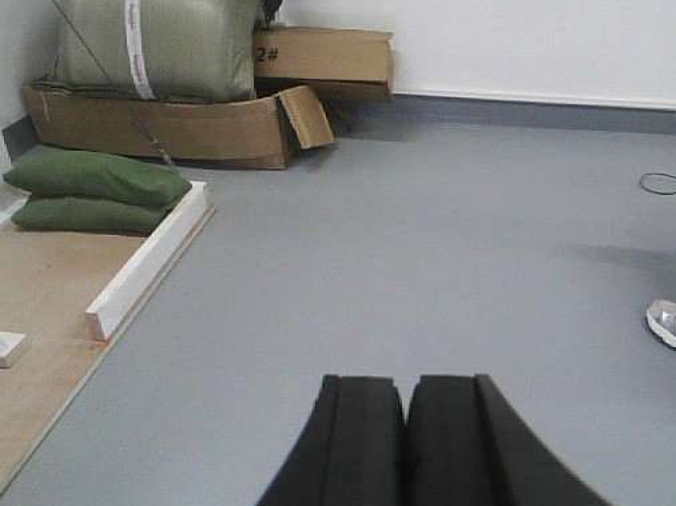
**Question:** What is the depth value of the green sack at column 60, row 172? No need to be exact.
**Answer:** ~73 in.

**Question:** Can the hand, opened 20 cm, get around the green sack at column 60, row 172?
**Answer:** Yep.

